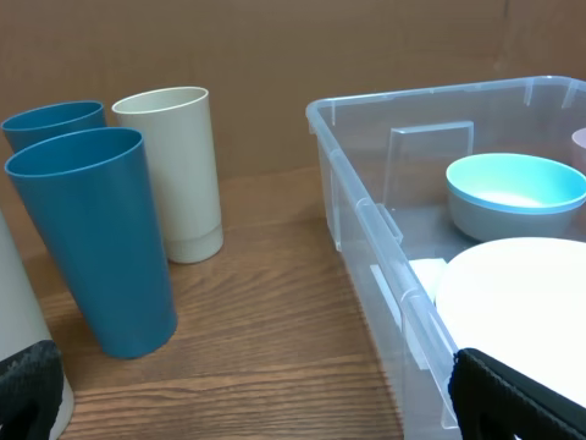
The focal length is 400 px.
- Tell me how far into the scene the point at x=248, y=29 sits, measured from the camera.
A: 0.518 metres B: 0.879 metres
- A
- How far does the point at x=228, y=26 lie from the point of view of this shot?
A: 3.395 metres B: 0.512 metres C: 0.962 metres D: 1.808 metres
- B
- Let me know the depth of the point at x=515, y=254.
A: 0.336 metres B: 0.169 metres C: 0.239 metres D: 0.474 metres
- A
